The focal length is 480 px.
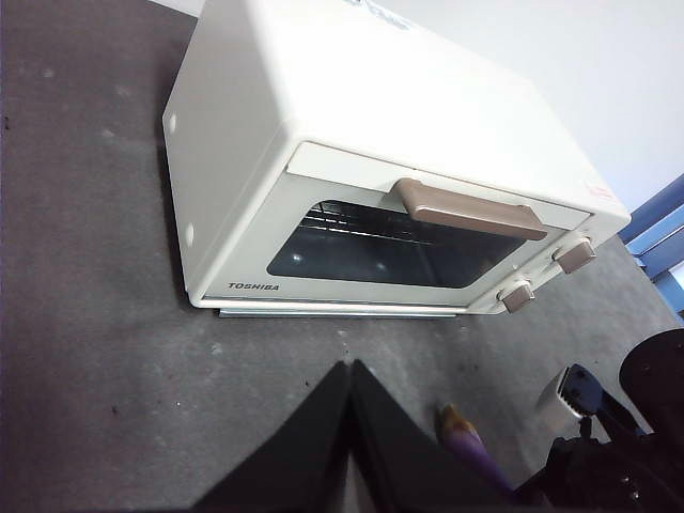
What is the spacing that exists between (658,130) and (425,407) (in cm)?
102.4

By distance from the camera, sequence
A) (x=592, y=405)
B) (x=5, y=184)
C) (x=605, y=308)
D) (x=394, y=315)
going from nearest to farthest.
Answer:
(x=592, y=405) < (x=5, y=184) < (x=394, y=315) < (x=605, y=308)

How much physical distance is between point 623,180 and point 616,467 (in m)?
1.16

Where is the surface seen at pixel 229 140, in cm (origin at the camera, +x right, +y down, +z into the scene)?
(-7.8, -7.5, 31.2)

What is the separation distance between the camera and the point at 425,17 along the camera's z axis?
73.0 cm

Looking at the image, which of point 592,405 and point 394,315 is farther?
point 394,315

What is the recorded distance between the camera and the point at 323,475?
0.277 ft

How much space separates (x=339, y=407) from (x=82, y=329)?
295 millimetres

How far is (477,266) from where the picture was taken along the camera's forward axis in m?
0.45

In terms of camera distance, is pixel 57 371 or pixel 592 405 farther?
pixel 592 405

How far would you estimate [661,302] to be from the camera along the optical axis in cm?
93.6

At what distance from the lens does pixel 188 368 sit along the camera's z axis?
1.168 ft

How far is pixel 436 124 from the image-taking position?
335mm

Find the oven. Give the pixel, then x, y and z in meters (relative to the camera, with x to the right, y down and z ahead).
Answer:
[353,128], at (0.002, -0.072, 0.270)

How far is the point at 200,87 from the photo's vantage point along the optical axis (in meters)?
0.37

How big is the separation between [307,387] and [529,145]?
0.904 feet

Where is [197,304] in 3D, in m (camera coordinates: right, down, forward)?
(-0.112, 0.034, 0.357)

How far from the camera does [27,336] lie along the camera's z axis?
31.1 centimetres
